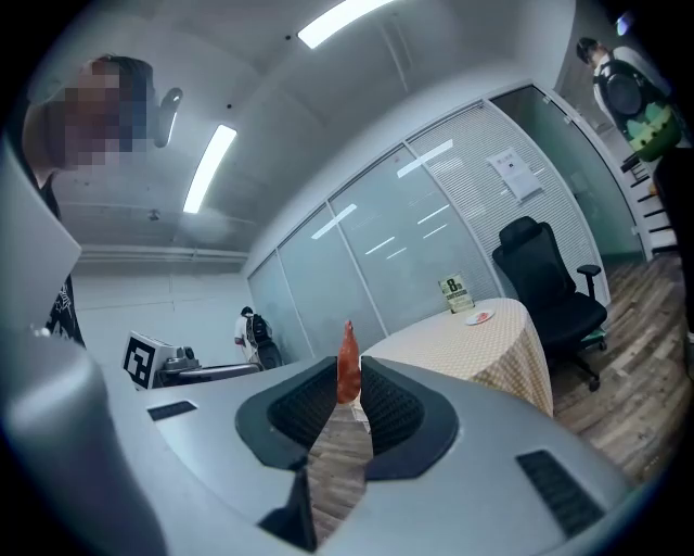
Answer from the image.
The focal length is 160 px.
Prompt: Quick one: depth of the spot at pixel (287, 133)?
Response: Roughly 183 centimetres from the viewpoint.

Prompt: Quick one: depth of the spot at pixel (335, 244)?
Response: Roughly 182 centimetres from the viewpoint.

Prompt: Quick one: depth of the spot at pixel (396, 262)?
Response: Roughly 148 centimetres from the viewpoint.

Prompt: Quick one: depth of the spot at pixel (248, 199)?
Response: Roughly 247 centimetres from the viewpoint.

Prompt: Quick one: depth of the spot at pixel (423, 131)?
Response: Roughly 126 centimetres from the viewpoint.

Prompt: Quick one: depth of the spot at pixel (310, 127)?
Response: Roughly 188 centimetres from the viewpoint.

